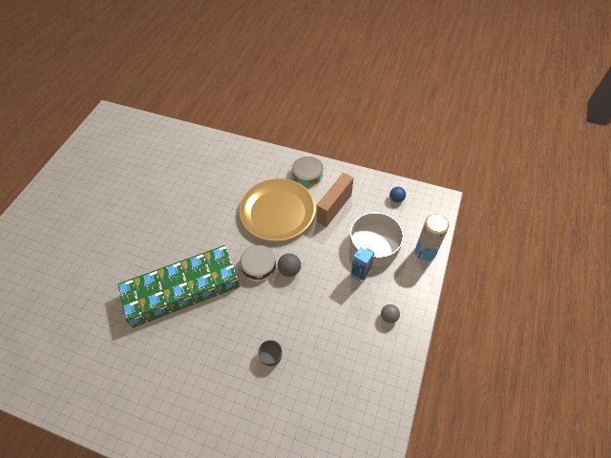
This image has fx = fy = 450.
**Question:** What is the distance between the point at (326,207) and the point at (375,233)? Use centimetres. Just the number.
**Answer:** 14.8

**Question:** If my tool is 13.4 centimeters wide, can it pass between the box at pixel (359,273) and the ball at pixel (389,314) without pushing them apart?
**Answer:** No.

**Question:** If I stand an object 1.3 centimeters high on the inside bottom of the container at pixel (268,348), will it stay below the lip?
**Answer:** Yes.

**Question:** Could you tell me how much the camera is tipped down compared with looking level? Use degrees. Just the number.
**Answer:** 57

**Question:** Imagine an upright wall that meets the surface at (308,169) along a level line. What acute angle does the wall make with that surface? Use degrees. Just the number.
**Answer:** 90

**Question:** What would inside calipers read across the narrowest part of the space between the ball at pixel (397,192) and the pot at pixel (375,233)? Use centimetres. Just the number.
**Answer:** 7.3

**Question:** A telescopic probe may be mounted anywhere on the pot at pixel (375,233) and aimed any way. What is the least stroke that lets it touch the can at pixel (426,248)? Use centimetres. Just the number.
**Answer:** 3.5

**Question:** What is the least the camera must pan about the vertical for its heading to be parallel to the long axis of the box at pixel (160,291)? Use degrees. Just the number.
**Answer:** 69

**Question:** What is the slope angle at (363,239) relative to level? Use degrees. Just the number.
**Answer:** 0

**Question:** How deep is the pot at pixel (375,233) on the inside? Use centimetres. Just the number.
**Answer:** 5.0

